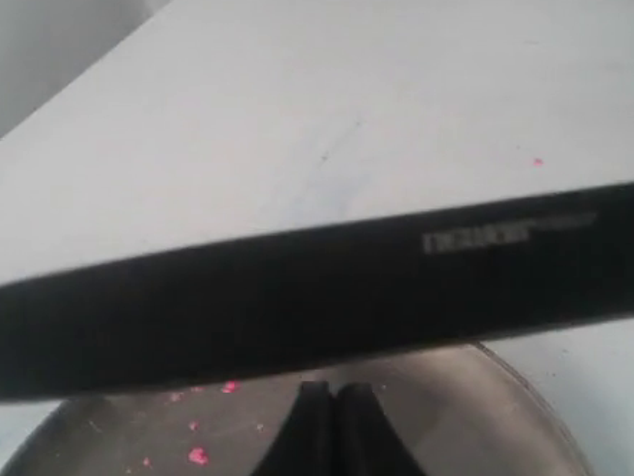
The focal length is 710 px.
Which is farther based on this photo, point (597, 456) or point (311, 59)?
point (311, 59)

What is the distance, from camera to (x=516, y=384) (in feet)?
0.967

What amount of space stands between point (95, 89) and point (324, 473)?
1.804 feet

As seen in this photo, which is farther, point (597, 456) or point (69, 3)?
point (69, 3)

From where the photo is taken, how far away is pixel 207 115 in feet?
1.710

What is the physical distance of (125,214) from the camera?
1.496ft

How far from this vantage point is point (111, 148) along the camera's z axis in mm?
516

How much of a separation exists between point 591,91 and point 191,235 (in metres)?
0.267

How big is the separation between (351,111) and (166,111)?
146 mm

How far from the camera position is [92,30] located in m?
0.667

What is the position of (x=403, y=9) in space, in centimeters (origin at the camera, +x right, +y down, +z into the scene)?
(7.0, -18.5, 57.6)

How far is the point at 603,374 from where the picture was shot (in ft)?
1.009

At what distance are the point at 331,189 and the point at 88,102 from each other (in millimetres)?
247

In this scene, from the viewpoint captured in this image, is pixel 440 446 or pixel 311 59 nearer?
pixel 440 446

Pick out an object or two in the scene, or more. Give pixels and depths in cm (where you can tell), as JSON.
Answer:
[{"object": "plate", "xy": [513, 450], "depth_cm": 28.4}, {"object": "knife", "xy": [296, 292]}]

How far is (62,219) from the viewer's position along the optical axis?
18.38 inches

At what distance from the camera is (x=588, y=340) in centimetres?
32.1

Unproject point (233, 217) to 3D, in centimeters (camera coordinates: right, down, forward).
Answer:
(-5.1, -1.2, 43.3)
